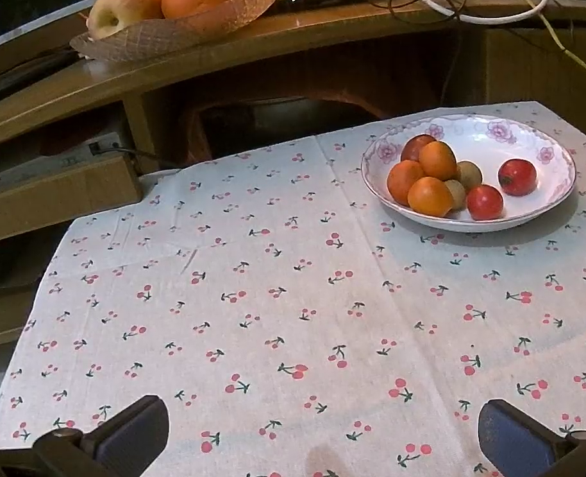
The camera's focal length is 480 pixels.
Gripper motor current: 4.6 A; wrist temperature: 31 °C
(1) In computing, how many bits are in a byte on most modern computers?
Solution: Eight bits
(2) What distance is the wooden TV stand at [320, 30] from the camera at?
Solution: approx. 45.9 cm
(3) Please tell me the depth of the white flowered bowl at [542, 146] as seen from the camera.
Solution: approx. 38.4 cm
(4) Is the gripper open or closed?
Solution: Open
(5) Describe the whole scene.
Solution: A table with a cherry-patterned cloth has a white bowl on it, holding small red, orange and brownish round items. Behind the table is a wooden piece of furniture with a basket of fruit on top and some cables. Two dark gripper fingers show at the bottom corners.
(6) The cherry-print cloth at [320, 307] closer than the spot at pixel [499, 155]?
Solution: yep
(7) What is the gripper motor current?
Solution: 4.6 A
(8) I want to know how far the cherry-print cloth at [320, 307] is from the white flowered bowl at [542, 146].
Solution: approx. 25.2 cm
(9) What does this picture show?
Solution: It shows a gripper's view of a cloth-covered table with a bowl of small round produce, in front of wooden furniture.
